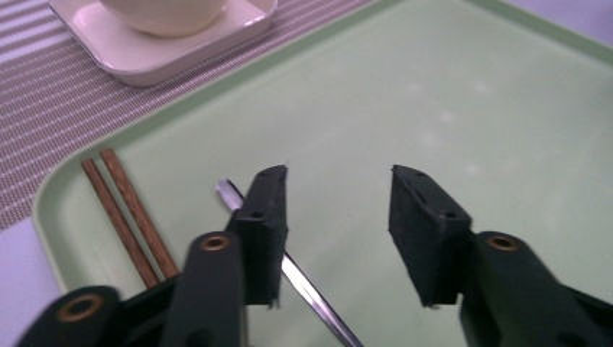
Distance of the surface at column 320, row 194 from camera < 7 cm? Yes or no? no
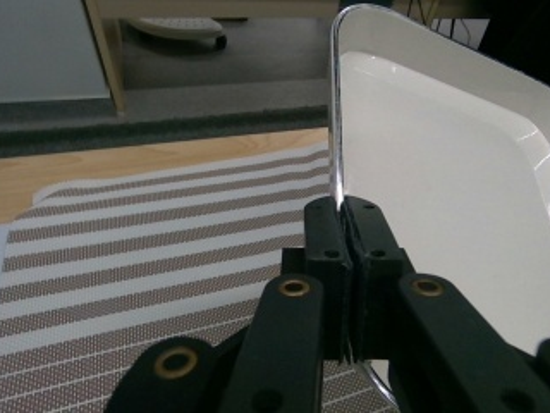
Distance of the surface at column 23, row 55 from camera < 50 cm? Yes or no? no
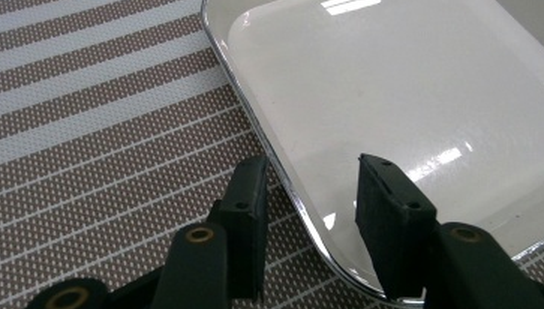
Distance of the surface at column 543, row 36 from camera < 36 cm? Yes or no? yes
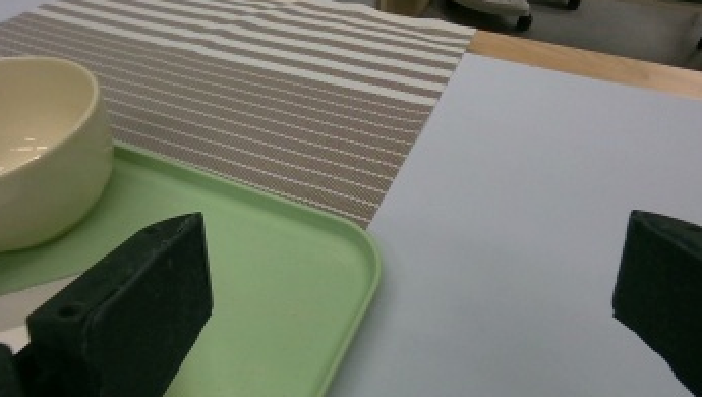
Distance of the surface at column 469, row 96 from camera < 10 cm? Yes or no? no
